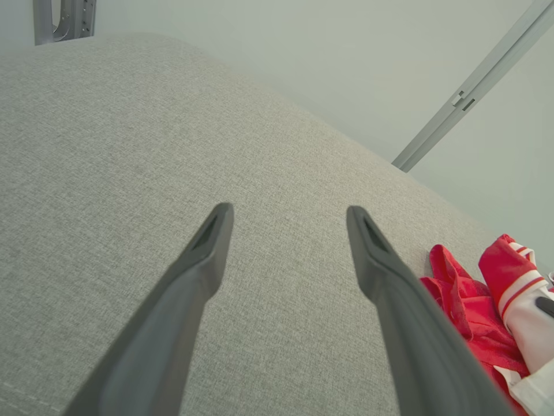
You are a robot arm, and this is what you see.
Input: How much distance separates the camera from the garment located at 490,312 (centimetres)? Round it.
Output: The garment located at 490,312 sits about 27 centimeters away.
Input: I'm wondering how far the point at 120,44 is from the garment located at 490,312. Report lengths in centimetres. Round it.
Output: Somewhere around 52 centimeters.
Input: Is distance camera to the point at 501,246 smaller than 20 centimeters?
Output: No
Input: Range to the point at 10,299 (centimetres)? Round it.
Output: Estimated at 15 centimeters.
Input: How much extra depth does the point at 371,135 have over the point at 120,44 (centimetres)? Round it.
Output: 41 centimeters farther.
